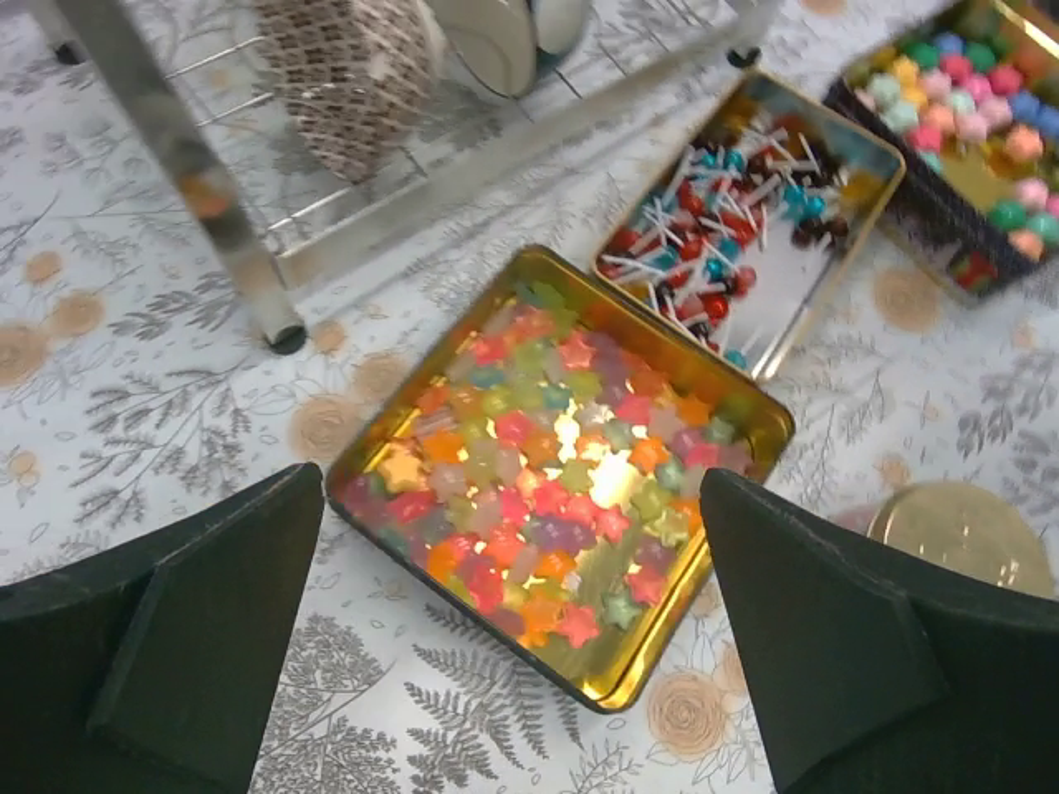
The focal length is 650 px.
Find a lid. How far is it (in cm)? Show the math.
Pixel: (950, 525)
Endpoints: (890, 499), (1045, 560)
Span in the image = √((1045 − 890)² + (560 − 499)²) = 167 px
Physical span ≈ 7.5 cm
Depth = focal length × physical span / span in the image = 650 × 7.5 / 167 = 29.2 cm
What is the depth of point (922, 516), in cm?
29.4
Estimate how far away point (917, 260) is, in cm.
42.1
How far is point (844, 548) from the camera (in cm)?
9.4
